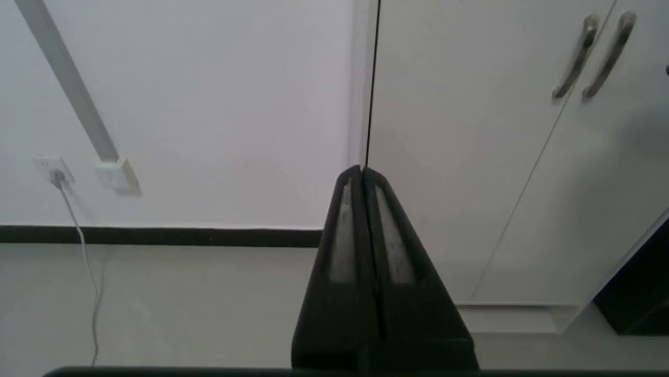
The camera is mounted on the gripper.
[request] Pick the farther one: pixel 71,19 or pixel 86,314. Answer in a sentence.
[reply] When pixel 71,19 and pixel 86,314 are compared by camera distance, the farther is pixel 86,314.
[request] Determine the distance from pixel 461,258 to pixel 7,145. Answer in a sentence.
[reply] From pixel 461,258 to pixel 7,145 it is 936 mm.
[request] How far does the camera sit from pixel 461,258? Answer in a sentence.
[reply] Looking through the camera, pixel 461,258 is about 563 mm away.
